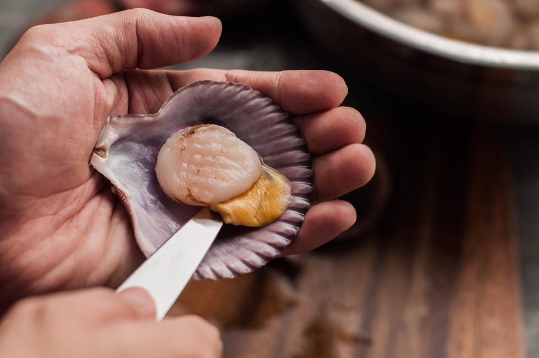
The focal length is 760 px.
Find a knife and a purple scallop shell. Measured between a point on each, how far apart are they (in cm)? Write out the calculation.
Knife: pixel (175, 261), depth ≈ 28.4 cm
Purple scallop shell: pixel (168, 214), depth ≈ 31.9 cm
Gap across the image ≈ 1.7 cm
Depth gap = 31.9 − 28.4 = 3.5 cm
Distance = √(gap across the image² + depth gap²) = √(1.7² + 3.5²) = 3.9 cm
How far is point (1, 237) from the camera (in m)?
0.294
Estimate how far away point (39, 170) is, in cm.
29.2
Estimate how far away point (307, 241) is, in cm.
31.7
